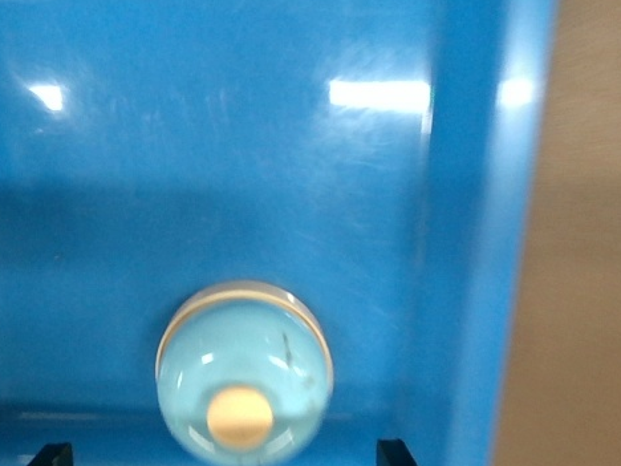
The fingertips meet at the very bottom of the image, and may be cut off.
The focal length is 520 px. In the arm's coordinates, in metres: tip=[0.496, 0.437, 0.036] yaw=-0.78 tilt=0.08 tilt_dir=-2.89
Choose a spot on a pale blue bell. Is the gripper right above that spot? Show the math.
Pale blue bell: at (244, 373)
Spot straight below the gripper: (225, 450)
Error right in the picture ≈ 0.007 m
Error up in the picture ≈ 0.025 m
Picture right, in the arm's axes = (cos(yaw), sin(yaw)) = (cos(-0.78), sin(-0.78)) = (0.711, -0.703)
Picture up, in the arm's axes = (-sin(yaw), cos(yaw)) = (0.703, 0.711)
Move = error right × picture right + error up × picture up = 0.007 × (0.711, -0.703) + 0.025 × (0.703, 0.711) = (0.023, 0.013) m
New position = tip + move = (0.496, 0.437) + (0.023, 0.013) = (0.519, 0.450) m
Distance to move = √(0.023² + 0.013²) = 0.026 m
Lined up (within 0.02 m)? 0.026 ≥ 0.02, so no
